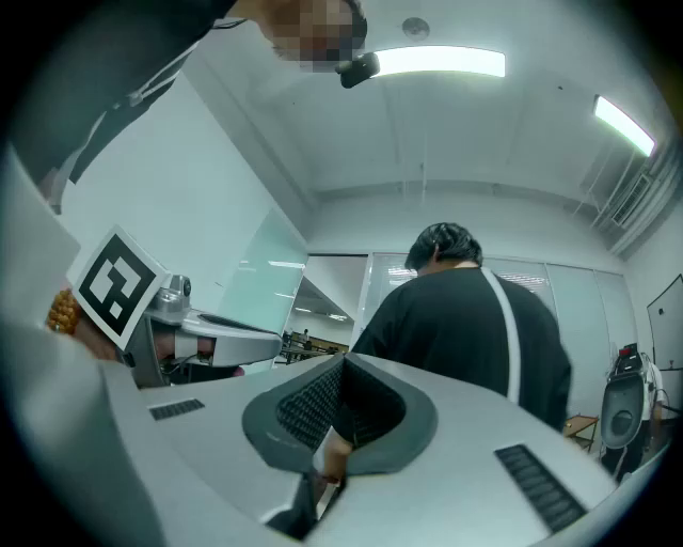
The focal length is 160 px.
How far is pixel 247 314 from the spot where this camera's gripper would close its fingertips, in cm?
164.6

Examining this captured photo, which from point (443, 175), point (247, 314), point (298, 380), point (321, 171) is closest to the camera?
point (298, 380)

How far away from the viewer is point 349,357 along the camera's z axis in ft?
0.329

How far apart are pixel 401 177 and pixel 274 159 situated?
1.643 meters

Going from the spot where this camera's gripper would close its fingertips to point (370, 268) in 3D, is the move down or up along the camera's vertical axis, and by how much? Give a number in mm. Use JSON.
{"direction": "up", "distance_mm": 123}

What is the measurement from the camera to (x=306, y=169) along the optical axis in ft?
6.665

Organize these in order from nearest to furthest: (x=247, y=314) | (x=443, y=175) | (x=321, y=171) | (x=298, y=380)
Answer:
(x=298, y=380) < (x=247, y=314) < (x=443, y=175) < (x=321, y=171)

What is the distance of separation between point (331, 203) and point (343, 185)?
0.327m

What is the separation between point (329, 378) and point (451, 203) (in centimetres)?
225.3

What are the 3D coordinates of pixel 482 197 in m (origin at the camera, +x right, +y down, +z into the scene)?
(1.734, -0.973, 1.516)

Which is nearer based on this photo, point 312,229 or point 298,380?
point 298,380

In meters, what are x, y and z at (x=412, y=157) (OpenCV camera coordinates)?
(0.841, -1.439, 1.626)

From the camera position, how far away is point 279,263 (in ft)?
5.642

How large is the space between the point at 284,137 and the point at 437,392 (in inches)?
97.30

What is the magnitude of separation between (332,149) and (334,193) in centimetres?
68.1

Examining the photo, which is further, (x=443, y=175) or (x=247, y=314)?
(x=443, y=175)

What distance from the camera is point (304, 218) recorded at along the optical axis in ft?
7.100

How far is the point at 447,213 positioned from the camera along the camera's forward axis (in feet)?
5.339

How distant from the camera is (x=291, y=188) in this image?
1.920m

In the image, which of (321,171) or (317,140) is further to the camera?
(321,171)

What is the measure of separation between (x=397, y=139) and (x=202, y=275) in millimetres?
2353

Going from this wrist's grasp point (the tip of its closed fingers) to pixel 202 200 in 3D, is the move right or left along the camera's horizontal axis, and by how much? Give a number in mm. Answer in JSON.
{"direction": "left", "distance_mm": 1114}

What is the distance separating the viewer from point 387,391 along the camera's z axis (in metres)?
0.066

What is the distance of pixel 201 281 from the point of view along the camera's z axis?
1.022 m

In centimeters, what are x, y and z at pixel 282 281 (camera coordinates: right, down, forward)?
(-70.8, 7.4, 178.5)

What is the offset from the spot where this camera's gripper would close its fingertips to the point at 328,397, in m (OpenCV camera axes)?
(-0.003, 0.022, -0.022)

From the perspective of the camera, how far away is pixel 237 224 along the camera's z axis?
49.38 inches
